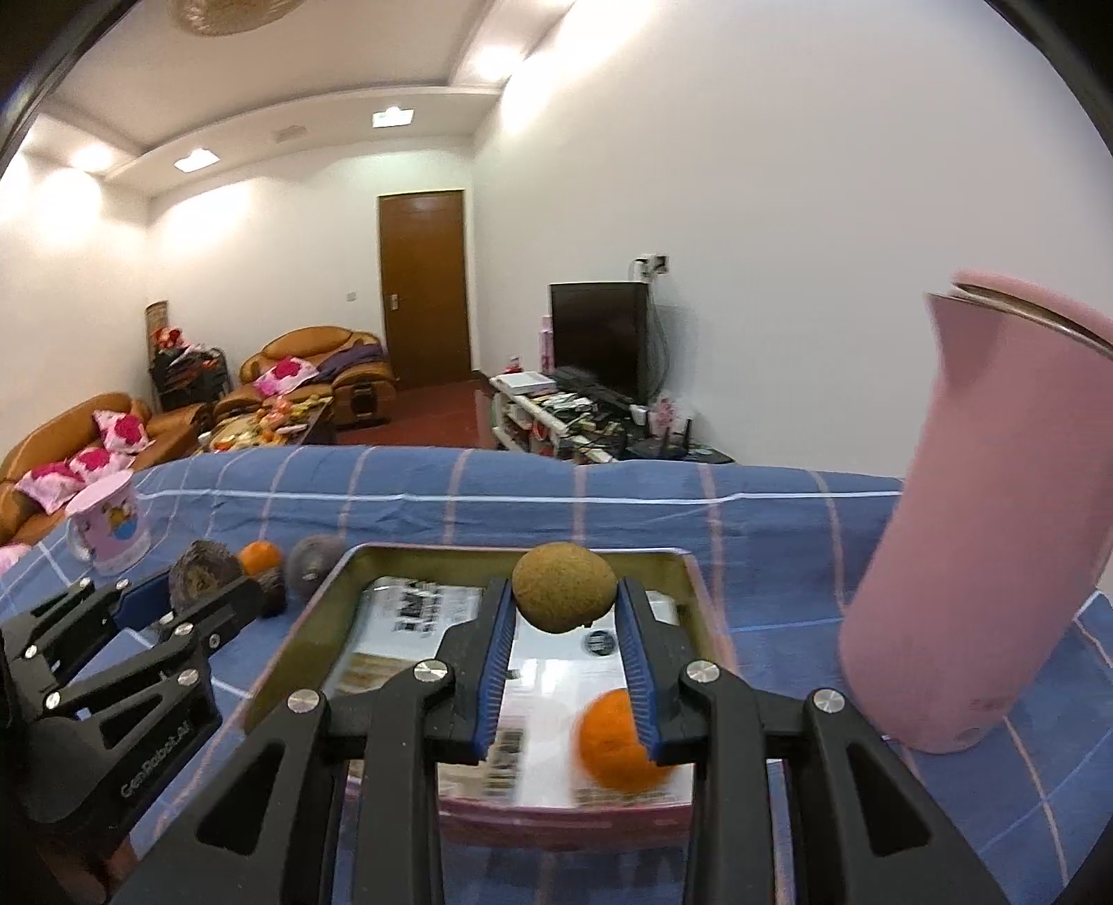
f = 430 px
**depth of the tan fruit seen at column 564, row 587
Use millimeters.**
Close to 108mm.

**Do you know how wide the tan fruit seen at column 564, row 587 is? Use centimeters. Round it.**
My estimate is 3cm.

